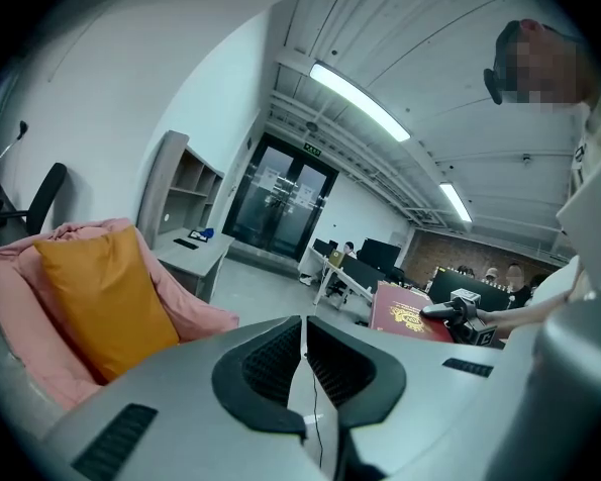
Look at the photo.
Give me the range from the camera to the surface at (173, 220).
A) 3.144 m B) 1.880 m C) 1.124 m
C

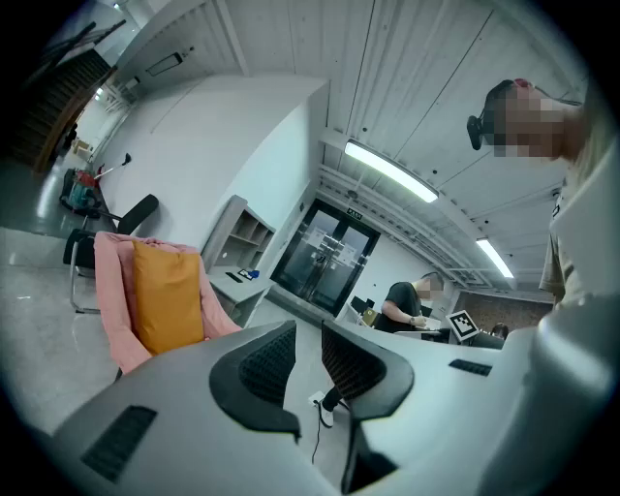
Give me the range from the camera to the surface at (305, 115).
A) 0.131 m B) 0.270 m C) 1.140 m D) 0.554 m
C

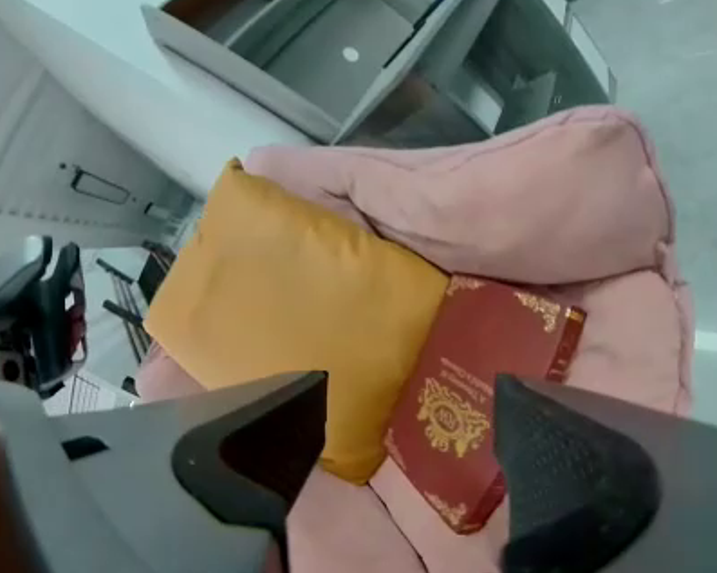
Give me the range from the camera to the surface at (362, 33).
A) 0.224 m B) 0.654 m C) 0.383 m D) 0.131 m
B

